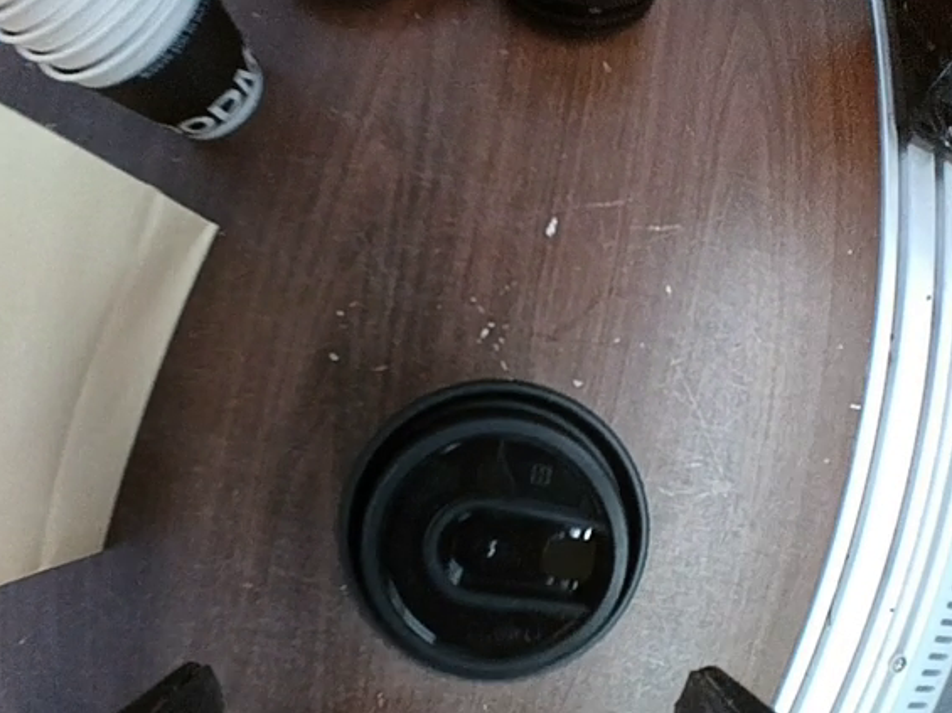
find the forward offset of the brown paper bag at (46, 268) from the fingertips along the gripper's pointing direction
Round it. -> 5 in
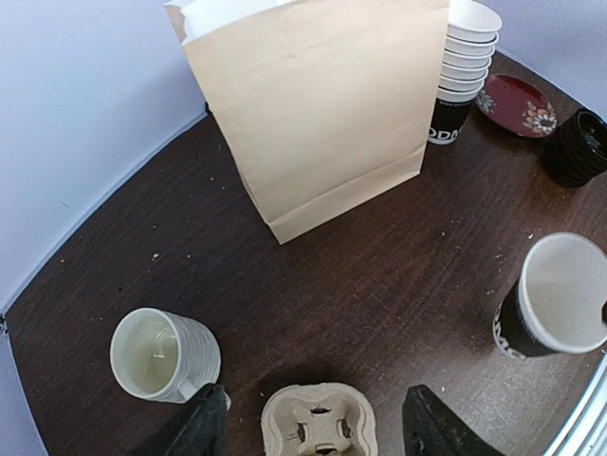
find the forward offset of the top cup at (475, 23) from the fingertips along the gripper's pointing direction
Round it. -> 11 in
